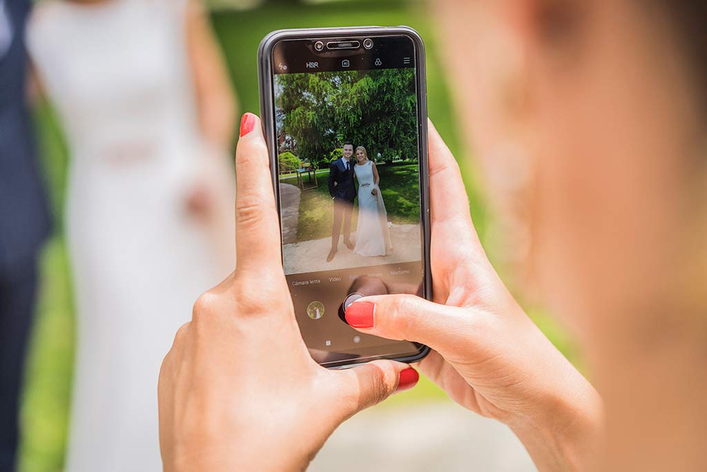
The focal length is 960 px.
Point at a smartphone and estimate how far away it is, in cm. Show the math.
Location: (349, 176)
Endpoints: (340, 29), (360, 363)
Apparent size = √((360 − 340)² + (363 − 29)²) = 335 px
Real size ≈ 15.3 cm
Distance from the camera = focal length × real size ÷ apparent size = 960 × 15.3 ÷ 335 = 43.8 cm
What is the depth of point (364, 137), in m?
0.44
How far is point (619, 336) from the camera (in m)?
0.24
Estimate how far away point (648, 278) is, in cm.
24.0
